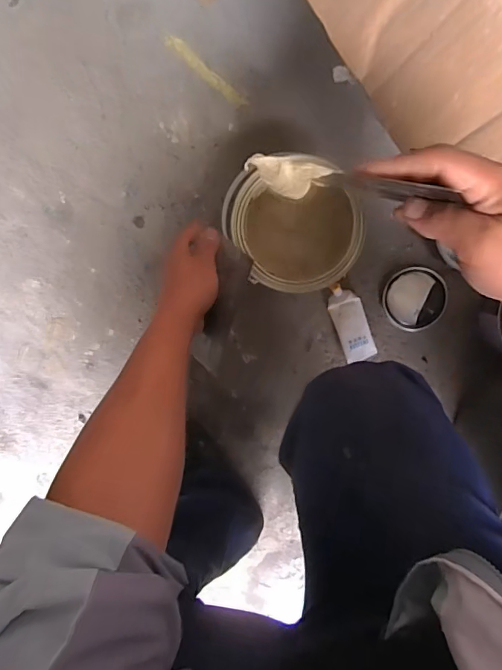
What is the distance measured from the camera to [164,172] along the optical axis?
69.0 centimetres

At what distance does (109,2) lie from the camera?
25.71 inches

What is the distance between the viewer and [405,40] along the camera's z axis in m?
0.373

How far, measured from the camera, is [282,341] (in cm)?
70.5

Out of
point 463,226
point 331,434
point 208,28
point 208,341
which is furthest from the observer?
point 208,28

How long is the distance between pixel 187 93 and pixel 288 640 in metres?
0.716

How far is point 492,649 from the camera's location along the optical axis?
0.227 meters

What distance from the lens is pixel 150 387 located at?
38.2cm

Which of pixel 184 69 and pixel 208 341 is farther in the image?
pixel 184 69

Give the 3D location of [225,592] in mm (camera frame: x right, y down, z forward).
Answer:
(-43, 441, 776)

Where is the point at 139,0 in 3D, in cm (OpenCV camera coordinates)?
(-16.0, -48.0, 65.0)

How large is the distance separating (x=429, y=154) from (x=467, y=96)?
146 mm

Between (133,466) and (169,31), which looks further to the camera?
(169,31)

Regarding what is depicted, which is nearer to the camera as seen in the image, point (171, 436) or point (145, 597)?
point (145, 597)

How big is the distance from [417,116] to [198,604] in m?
0.532

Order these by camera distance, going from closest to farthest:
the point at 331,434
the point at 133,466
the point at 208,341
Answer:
the point at 133,466 → the point at 331,434 → the point at 208,341

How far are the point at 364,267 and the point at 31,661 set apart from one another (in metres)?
0.589

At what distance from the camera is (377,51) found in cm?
39.5

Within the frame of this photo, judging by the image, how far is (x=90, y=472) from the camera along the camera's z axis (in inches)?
12.99

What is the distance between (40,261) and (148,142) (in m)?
0.251

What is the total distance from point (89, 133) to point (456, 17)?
53.1cm

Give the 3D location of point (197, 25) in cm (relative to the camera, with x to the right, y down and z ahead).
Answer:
(-7.6, -44.3, 64.8)

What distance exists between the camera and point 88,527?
0.283 meters
